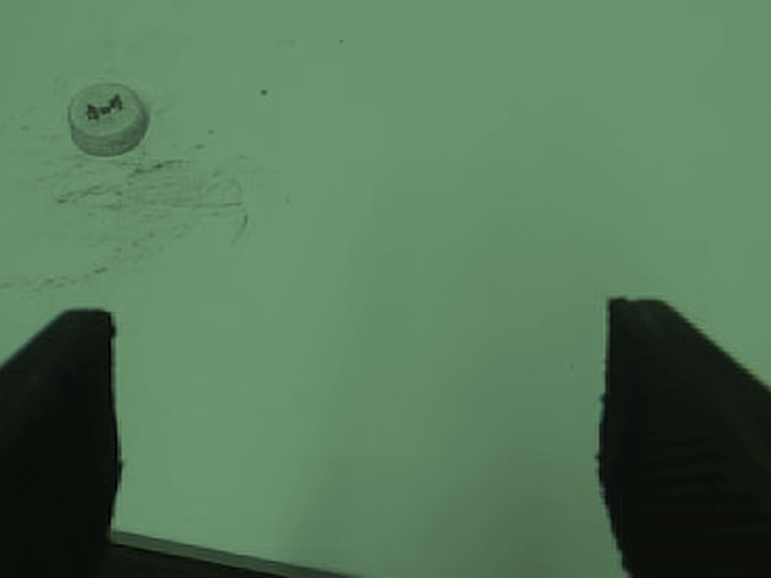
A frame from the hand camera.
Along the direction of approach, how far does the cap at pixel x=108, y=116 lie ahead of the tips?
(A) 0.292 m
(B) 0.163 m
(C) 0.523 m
A

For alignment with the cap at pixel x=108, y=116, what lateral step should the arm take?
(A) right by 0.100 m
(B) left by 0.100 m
B

